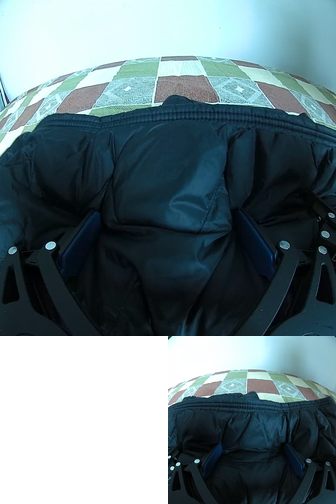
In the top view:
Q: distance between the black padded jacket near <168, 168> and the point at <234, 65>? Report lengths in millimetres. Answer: About 379 millimetres.
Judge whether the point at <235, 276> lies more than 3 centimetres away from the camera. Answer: Yes.
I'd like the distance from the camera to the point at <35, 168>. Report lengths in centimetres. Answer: About 9.1 centimetres.
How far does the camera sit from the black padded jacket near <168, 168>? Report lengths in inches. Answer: About 3.9 inches.
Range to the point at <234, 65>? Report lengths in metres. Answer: About 0.316 metres.
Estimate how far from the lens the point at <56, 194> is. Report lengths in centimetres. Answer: About 9.6 centimetres.
